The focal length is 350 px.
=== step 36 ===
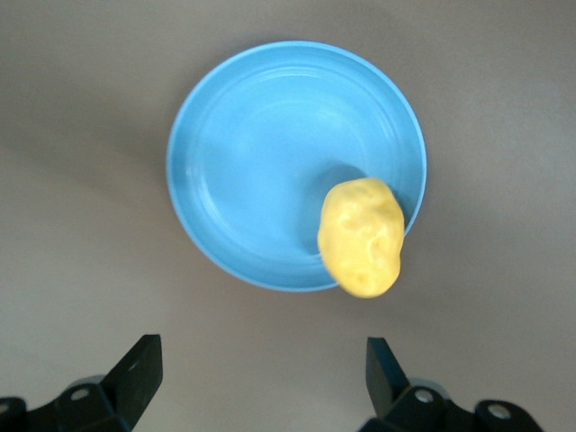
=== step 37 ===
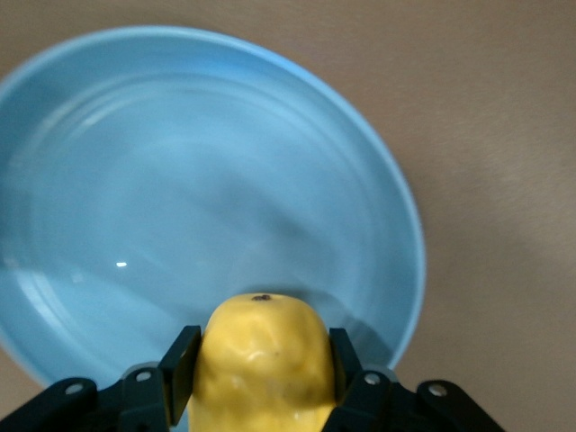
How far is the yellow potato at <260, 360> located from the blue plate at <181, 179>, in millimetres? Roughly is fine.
82 mm
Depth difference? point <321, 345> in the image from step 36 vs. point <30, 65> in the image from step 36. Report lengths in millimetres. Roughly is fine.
91 mm
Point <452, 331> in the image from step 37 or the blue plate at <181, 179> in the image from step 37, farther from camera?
Point <452, 331> in the image from step 37
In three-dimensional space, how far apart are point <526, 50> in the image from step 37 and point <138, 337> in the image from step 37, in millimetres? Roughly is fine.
217 mm
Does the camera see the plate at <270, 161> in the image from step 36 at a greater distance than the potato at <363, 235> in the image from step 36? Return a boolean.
True
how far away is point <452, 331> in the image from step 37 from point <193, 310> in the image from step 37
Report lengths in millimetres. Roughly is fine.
132 mm
